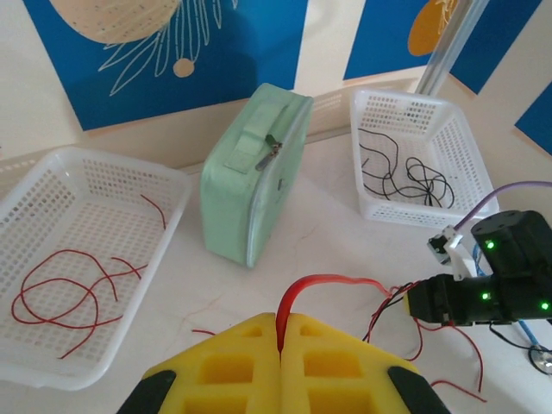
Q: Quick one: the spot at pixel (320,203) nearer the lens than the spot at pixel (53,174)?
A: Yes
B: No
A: B
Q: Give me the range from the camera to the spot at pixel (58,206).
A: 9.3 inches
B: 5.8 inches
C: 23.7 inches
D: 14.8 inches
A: C
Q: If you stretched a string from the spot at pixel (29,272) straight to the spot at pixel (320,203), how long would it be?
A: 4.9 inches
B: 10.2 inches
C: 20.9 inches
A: C
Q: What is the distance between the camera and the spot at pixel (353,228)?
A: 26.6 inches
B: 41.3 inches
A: A
